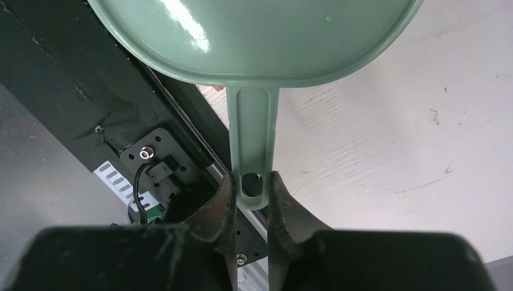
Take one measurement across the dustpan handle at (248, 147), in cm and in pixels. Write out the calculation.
Actual span ≈ 2.1 cm
Edges: (230, 147), (273, 149)
Span in pixels = √((273 - 230)² + (149 - 147)²) = 43 px
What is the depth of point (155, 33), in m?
0.10
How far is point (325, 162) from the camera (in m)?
0.26
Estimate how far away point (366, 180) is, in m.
0.27
